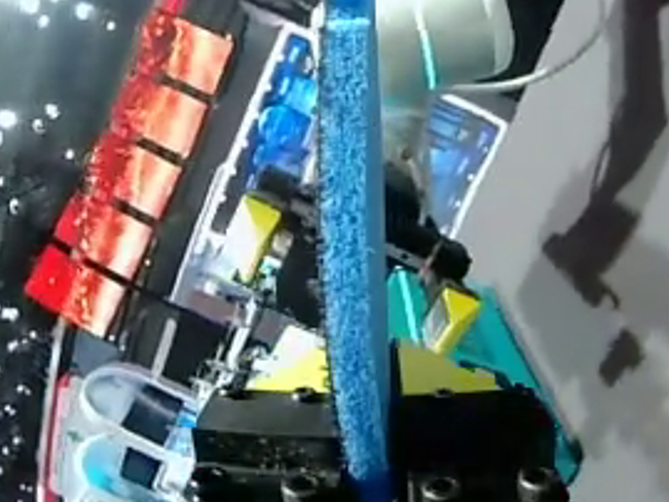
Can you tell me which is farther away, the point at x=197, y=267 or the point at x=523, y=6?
point at x=197, y=267
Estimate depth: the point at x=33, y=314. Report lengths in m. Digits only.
6.56
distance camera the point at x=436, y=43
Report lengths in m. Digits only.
0.38
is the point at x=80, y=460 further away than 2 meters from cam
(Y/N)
Y
